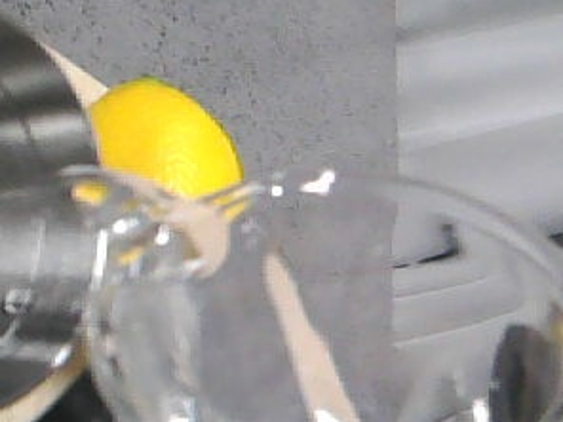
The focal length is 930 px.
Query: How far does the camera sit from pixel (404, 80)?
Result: 73.3 cm
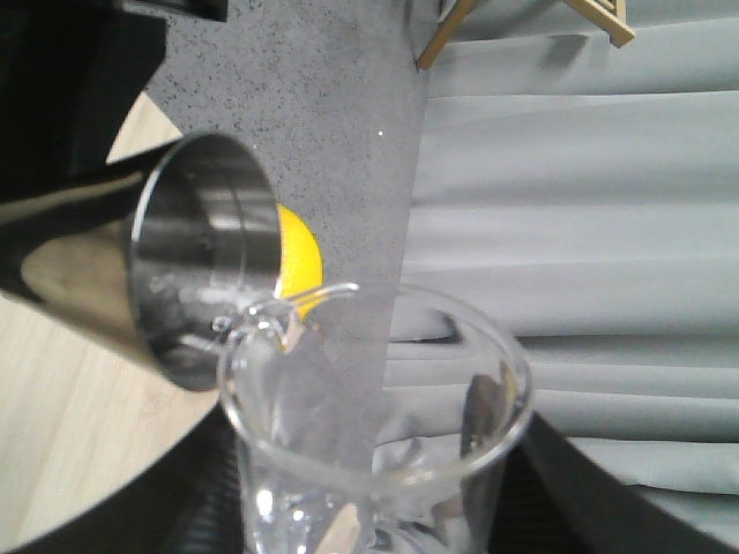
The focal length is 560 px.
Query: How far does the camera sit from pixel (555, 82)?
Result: 77.2 cm
